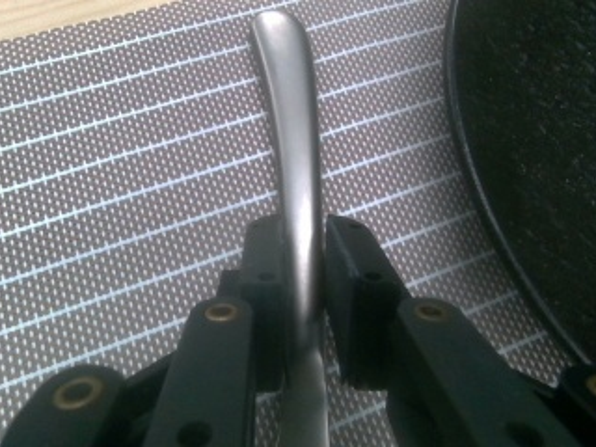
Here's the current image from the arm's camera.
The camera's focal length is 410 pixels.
1. How far away from the viewer does the striped placemat at (54, 203) sit (centimetres)?
10.7 cm
2. Depth check: which is nearer the camera, the point at (362, 373) or the metal utensil handle at (293, 140)?
The point at (362, 373)
3. How much distance separates the camera from the point at (110, 41) (centimetres)?
12.4 cm
4. Tell me the distance between the metal utensil handle at (293, 140) and the striped placemat at (54, 203). In centimetres, please.
6.8 cm
